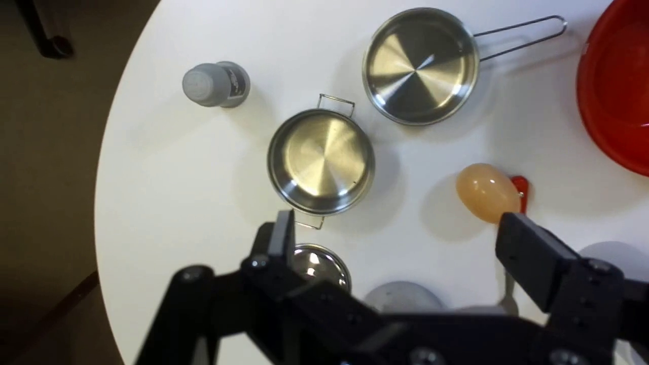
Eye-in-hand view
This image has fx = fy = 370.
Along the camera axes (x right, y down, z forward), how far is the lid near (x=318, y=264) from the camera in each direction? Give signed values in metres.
-0.007, 0.087, 0.398
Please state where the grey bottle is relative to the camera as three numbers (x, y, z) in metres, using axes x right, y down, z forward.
-0.092, -0.085, 0.311
